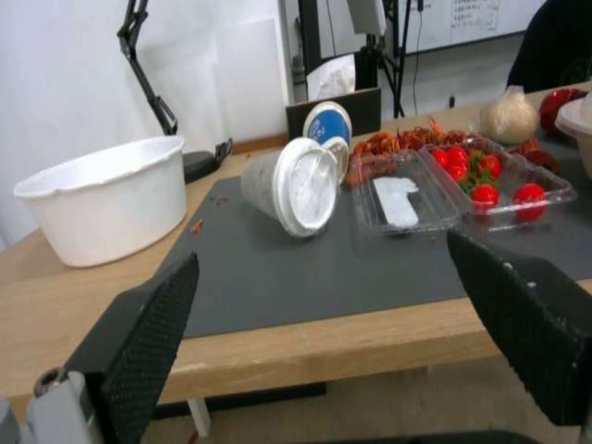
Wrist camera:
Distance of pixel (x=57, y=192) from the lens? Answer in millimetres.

359 millimetres

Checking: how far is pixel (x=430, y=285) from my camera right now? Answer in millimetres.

263 millimetres

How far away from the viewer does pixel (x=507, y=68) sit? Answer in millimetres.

2669 millimetres

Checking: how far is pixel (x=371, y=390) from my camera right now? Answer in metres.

1.128 metres

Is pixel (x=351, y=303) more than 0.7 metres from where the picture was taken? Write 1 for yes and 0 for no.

0

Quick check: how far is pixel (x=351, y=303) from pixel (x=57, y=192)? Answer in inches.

14.2 inches

